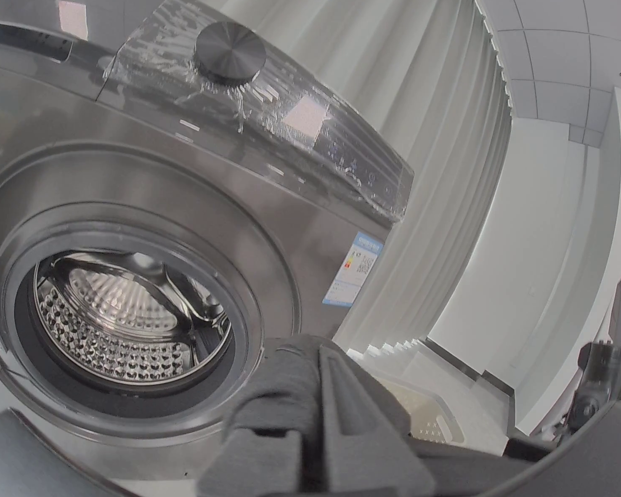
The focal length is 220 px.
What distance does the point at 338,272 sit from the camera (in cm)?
29.1

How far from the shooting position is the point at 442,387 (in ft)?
4.481

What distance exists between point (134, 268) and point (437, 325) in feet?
8.613

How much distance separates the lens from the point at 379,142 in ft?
0.835

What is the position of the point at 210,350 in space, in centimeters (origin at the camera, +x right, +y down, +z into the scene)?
(-22.7, 23.5, 44.9)

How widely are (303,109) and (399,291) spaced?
1344mm

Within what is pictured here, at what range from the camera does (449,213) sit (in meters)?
1.352

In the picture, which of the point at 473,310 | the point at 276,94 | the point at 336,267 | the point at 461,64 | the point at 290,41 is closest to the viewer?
the point at 276,94

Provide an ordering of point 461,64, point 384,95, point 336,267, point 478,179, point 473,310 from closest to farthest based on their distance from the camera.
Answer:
point 336,267
point 384,95
point 461,64
point 478,179
point 473,310

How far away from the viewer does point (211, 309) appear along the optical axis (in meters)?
0.561

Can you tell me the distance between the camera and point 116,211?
0.149 meters

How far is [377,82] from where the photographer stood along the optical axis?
0.707 m

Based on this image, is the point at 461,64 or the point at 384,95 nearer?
the point at 384,95

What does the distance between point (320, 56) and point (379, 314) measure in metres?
1.379

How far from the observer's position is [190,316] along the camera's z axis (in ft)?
1.730

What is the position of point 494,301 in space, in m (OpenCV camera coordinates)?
(1.840, 0.547, 1.770)

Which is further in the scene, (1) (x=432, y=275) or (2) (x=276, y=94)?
(1) (x=432, y=275)

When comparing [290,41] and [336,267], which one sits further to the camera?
[290,41]

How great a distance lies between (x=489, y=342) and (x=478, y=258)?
0.873 m

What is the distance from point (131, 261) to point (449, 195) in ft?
5.294

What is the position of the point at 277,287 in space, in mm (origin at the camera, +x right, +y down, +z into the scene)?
(-39, 46, 257)

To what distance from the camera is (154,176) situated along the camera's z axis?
0.506 ft

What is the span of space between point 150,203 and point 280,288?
0.167 metres
